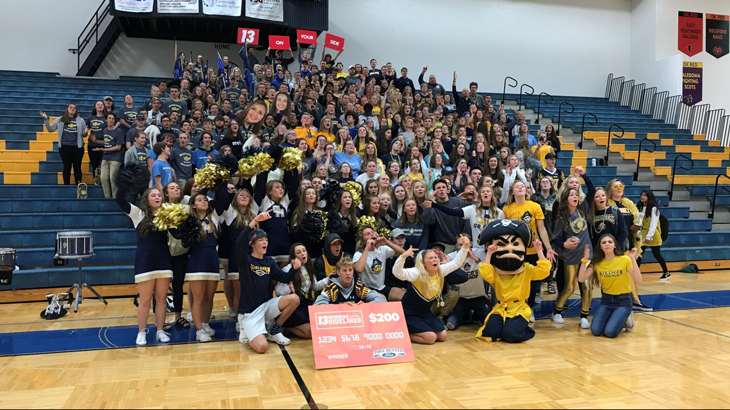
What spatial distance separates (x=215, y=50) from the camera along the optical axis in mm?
17406

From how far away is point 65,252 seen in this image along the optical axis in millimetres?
6770

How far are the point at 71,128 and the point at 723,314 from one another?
33.7 feet

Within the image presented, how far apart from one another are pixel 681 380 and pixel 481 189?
2877 mm

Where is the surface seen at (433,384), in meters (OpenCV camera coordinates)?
(0.53, 1.40, 4.31)

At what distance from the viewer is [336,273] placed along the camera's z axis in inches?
228

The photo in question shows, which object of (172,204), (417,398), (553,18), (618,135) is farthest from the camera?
(553,18)

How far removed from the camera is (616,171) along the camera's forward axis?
13.7 metres

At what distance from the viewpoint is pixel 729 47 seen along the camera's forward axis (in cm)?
1864

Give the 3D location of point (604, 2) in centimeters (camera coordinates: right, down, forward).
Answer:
(856, -722, 1980)

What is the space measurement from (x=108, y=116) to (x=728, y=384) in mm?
9497

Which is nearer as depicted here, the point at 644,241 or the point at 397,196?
the point at 397,196

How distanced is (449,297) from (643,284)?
455 cm

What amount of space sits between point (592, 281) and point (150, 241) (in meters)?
4.76

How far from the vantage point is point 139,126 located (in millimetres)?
9438

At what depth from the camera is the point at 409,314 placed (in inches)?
225

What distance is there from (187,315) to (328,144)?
3.42 meters

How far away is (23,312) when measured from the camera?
694cm

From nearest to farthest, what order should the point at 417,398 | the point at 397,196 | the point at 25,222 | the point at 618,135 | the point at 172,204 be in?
the point at 417,398 → the point at 172,204 → the point at 397,196 → the point at 25,222 → the point at 618,135

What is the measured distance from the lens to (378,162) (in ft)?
28.5

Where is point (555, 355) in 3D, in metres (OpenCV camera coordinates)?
(1.75, 1.39, 5.09)

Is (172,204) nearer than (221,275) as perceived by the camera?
Yes
